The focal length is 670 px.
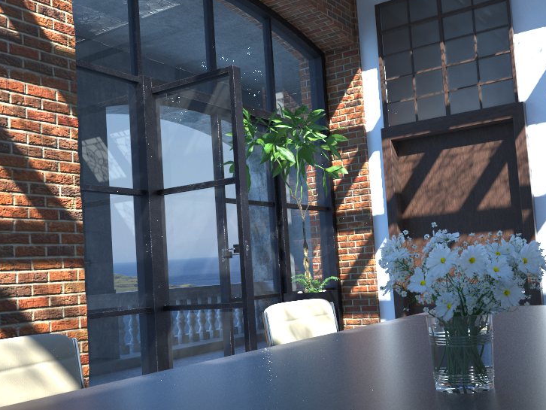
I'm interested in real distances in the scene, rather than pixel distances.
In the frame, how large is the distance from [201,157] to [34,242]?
4.82 feet

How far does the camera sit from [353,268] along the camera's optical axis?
6802 mm

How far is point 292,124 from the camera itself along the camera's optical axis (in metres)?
5.61

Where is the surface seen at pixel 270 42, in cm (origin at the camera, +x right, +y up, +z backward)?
(-2, 154, -637)

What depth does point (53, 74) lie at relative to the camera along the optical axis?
3727mm

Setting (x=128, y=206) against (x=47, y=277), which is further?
(x=128, y=206)

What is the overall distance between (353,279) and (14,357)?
5281mm

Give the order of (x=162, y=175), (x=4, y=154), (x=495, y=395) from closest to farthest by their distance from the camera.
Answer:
1. (x=495, y=395)
2. (x=4, y=154)
3. (x=162, y=175)

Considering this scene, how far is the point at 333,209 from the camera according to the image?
6.92m

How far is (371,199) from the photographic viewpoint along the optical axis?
6.78m

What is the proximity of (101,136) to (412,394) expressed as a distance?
375 cm

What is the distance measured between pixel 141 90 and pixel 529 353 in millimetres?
3801

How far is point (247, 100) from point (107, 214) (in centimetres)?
199

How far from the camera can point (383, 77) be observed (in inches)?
265

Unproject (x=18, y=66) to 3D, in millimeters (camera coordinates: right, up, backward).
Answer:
(-1327, 721, -3549)

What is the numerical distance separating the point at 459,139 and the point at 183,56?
274 cm

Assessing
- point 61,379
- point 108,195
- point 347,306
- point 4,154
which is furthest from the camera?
point 347,306

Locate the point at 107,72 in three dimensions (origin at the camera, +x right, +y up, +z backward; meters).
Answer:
(-1.13, 0.91, -4.65)

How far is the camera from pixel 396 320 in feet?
9.55

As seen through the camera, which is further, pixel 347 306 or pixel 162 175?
pixel 347 306

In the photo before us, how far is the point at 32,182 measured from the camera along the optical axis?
3.53 m

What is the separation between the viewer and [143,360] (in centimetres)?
465
